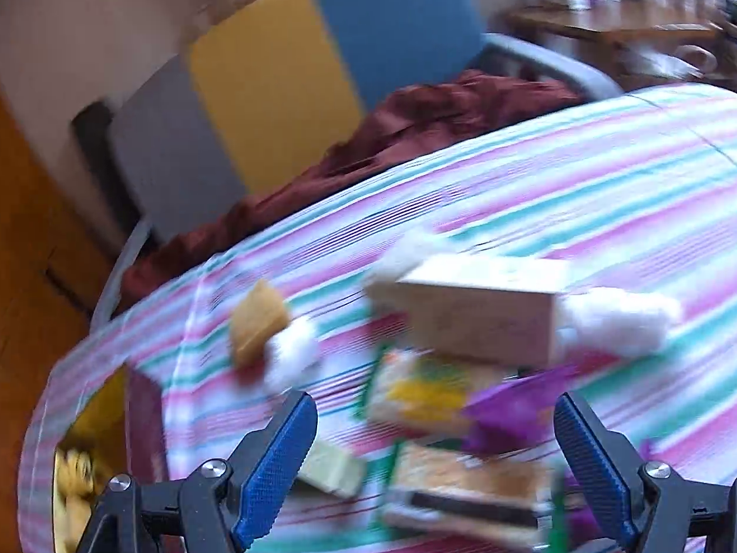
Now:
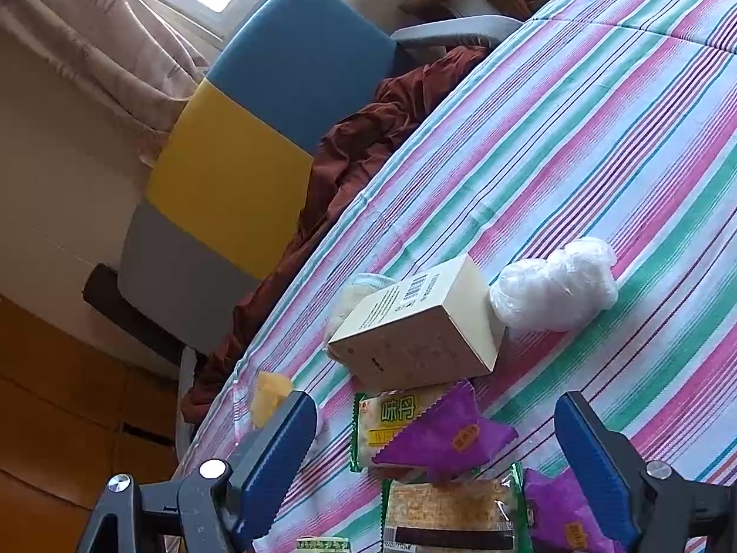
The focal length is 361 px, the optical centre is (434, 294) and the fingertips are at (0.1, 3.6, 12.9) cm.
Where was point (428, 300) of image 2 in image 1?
[538, 283]
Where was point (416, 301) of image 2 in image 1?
[519, 280]
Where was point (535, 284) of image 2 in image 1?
[618, 312]
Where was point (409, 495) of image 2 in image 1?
[432, 460]
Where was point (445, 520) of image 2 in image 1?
[476, 491]
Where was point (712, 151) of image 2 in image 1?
out of view
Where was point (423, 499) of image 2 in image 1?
[451, 467]
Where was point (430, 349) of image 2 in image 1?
[515, 326]
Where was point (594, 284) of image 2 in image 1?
[661, 332]
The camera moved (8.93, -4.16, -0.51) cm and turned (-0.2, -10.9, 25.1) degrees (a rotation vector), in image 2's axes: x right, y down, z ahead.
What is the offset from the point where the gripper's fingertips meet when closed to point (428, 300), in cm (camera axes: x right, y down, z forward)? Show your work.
Same point in image 1: (538, 283)
Lens distortion: small
With the camera's turn undone = (538, 283) rotated by (0.2, 10.9, -25.1) degrees = (599, 219)
Disparity in x = 599 - 428 = 171 px
Pixels from centre = 599 - 434 = 165 px
Depth = (focal length * move right - pixels from centre * move ahead) / disparity = (361 * 8.93 - 165 * (-0.51)) / 171 = (3223.73 - (-84.15)) / 171 = 3307.88 / 171 = 19.3 cm
Right of the camera = (x - centre x) * depth / focal length = (428 - 434) * 19.3 / 361 = -0.3 cm
Down from the camera = (y - centre y) * depth / focal length = (300 - 294) * 19.3 / 361 = 0.3 cm
Offset = (right, down, depth) - fingertips = (-0.3, 0.3, 19.3) - (0.1, 3.6, 12.9) = (-0.4, -3.3, 6.4) cm
If I closed now, would that point be between the fingertips? no
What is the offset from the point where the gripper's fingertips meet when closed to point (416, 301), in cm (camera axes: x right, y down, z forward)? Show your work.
Same point in image 1: (519, 280)
Lens distortion: small
With the camera's turn undone = (519, 280) rotated by (0.2, 10.9, -25.1) degrees = (578, 225)
Disparity in x = 578 - 416 = 162 px
Pixels from centre = 578 - 434 = 144 px
Depth = (focal length * move right - pixels from centre * move ahead) / disparity = (361 * 8.93 - 144 * (-0.51)) / 162 = (3223.73 - (-73.44)) / 162 = 3297.17 / 162 = 20.4 cm
Right of the camera = (x - centre x) * depth / focal length = (416 - 434) * 20.4 / 361 = -1.0 cm
Down from the camera = (y - centre y) * depth / focal length = (301 - 294) * 20.4 / 361 = 0.4 cm
Offset = (right, down, depth) - fingertips = (-1.0, 0.4, 20.4) - (0.1, 3.6, 12.9) = (-1.1, -3.2, 7.5) cm
If I closed now, would that point be between the fingertips? no
